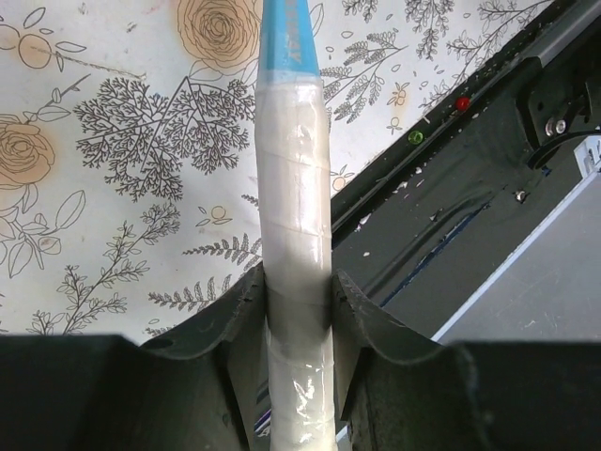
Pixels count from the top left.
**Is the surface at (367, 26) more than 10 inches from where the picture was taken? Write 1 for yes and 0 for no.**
0

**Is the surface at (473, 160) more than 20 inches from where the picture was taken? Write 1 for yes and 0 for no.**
0

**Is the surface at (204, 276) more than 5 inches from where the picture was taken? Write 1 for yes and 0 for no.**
1

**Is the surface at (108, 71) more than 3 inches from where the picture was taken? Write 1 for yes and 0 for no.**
1

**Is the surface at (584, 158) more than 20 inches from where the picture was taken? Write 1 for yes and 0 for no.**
0

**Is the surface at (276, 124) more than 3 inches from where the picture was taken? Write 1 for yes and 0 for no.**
1

